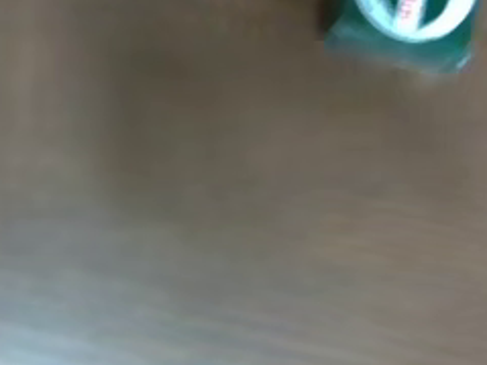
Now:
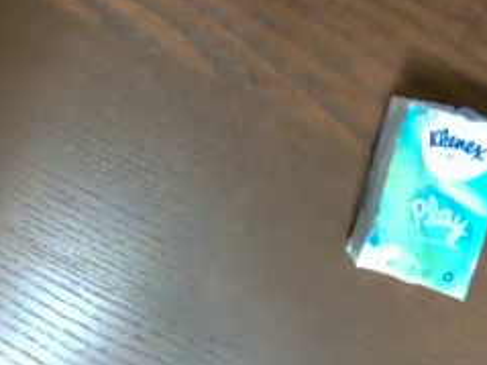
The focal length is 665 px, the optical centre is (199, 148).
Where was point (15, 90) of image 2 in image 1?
out of view
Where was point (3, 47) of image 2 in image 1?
out of view
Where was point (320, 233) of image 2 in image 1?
[113, 74]
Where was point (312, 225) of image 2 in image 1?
[103, 68]
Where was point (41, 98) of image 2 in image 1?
out of view
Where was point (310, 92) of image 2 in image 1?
out of view
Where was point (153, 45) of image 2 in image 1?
out of view
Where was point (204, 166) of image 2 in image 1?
out of view
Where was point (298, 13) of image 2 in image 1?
out of view
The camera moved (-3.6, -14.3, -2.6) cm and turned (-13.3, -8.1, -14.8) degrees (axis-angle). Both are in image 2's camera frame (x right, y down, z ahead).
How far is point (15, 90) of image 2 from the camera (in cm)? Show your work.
Match in image 1: out of view, so can't triangulate
Estimated depth ≈ 31.0 cm
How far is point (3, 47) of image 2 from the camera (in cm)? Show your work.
Match in image 1: out of view, so can't triangulate
Estimated depth ≈ 30.8 cm
